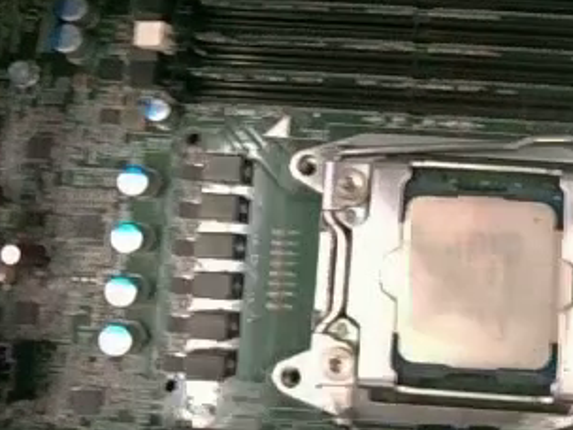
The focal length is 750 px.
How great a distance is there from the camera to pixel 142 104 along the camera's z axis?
0.687ft

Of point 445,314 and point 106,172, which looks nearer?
point 445,314

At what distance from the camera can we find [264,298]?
20.3cm

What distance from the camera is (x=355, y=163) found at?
19.7 centimetres

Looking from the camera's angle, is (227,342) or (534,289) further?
(227,342)

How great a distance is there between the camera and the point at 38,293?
0.21m

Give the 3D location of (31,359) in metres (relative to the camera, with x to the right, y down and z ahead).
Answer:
(-0.066, 0.038, 0.212)

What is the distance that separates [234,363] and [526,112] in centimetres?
10.2

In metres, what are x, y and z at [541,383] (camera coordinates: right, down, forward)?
(0.065, 0.043, 0.185)

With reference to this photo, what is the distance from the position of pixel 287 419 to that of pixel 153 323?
4.4 cm

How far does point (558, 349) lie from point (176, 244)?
0.10 metres

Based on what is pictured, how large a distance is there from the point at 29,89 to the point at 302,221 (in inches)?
3.36

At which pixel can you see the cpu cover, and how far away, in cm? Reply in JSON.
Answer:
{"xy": [351, 264], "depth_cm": 19.5}

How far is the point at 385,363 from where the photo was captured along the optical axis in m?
0.19

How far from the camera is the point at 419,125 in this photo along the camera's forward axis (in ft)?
0.65

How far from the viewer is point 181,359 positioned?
0.671 feet

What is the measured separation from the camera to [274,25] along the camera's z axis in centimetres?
20.6
